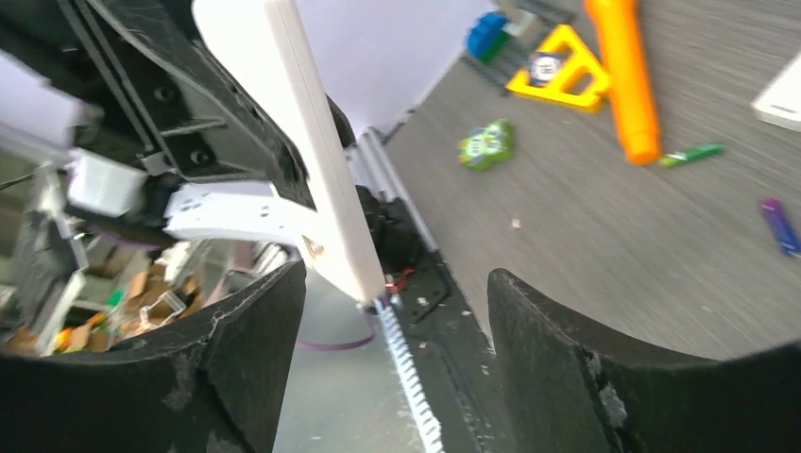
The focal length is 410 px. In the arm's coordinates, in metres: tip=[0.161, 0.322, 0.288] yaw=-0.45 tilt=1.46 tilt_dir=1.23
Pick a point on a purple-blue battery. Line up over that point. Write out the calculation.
Purple-blue battery: at (776, 209)
Spot straight below the gripper: (647, 377)
Gap right in the picture ≈ 0.118 m
Gap up in the picture ≈ 0.098 m
Picture right, in the arm's axes = (cos(yaw), sin(yaw)) = (cos(-0.45), sin(-0.45)) = (0.900, -0.435)
Picture up, in the arm's axes = (-sin(yaw), cos(yaw)) = (0.435, 0.900)
Move = gap right × picture right + gap up × picture up = 0.118 × (0.900, -0.435) + 0.098 × (0.435, 0.900) = (0.149, 0.037) m
New position = tip + move = (0.161, 0.322) + (0.149, 0.037) = (0.310, 0.359) m
Length of the move = √(0.149² + 0.037²) = 0.154 m
Lined up already (within 0.02 m)? 0.154 ≥ 0.02, so no
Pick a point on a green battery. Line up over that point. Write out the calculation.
Green battery: at (707, 150)
Spot straight below the gripper: (647, 377)
Gap right in the picture ≈ 0.098 m
Gap up in the picture ≈ 0.166 m
Picture right, in the arm's axes = (cos(yaw), sin(yaw)) = (cos(-0.45), sin(-0.45)) = (0.900, -0.435)
Picture up, in the arm's axes = (-sin(yaw), cos(yaw)) = (0.435, 0.900)
Move = gap right × picture right + gap up × picture up = 0.098 × (0.900, -0.435) + 0.166 × (0.435, 0.900) = (0.160, 0.107) m
New position = tip + move = (0.161, 0.322) + (0.160, 0.107) = (0.321, 0.429) m
Length of the move = √(0.160² + 0.107²) = 0.192 m
Lined up already (within 0.02 m)? 0.192 ≥ 0.02, so no
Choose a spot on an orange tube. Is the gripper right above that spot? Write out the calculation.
Orange tube: at (629, 84)
Spot straight below the gripper: (647, 377)
Gap right in the picture ≈ 0.067 m, ignoring height (the point only appears left of the landing spot because of the viewpoint)
Gap up in the picture ≈ 0.250 m
Picture right, in the arm's axes = (cos(yaw), sin(yaw)) = (cos(-0.45), sin(-0.45)) = (0.900, -0.435)
Picture up, in the arm's axes = (-sin(yaw), cos(yaw)) = (0.435, 0.900)
Move = gap right × picture right + gap up × picture up = 0.067 × (0.900, -0.435) + 0.250 × (0.435, 0.900) = (0.169, 0.196) m
New position = tip + move = (0.161, 0.322) + (0.169, 0.196) = (0.330, 0.518) m
Length of the move = √(0.169² + 0.196²) = 0.259 m
Lined up (within 0.02 m)? 0.259 ≥ 0.02, so no
